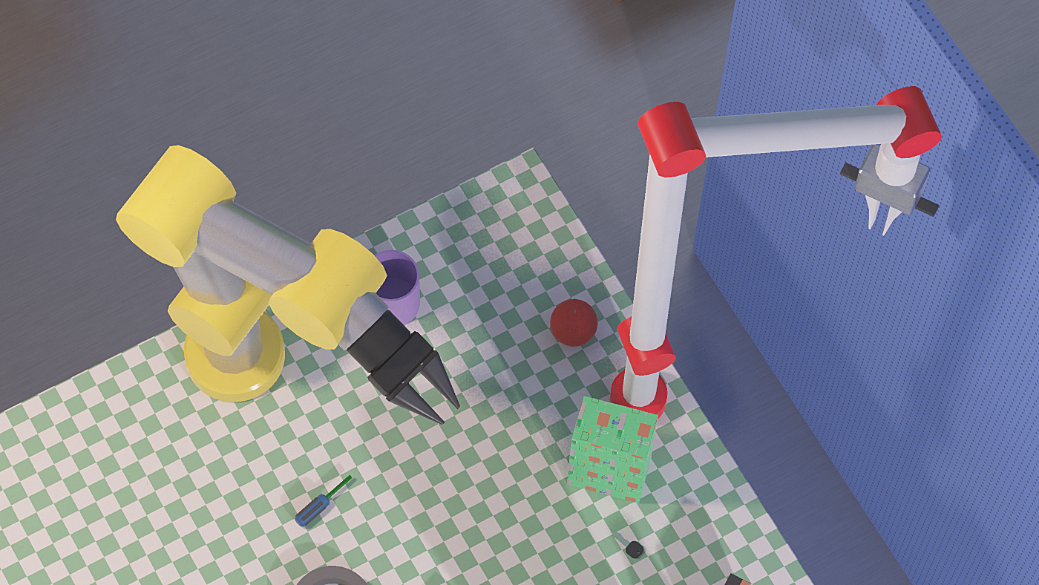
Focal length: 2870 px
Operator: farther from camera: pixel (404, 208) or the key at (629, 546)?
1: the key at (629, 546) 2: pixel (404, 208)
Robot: 2
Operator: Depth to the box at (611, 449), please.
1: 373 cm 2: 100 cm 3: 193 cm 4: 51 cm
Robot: 1
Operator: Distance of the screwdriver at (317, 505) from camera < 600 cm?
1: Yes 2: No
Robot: 1
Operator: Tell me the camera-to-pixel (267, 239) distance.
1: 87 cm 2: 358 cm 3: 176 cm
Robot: 2
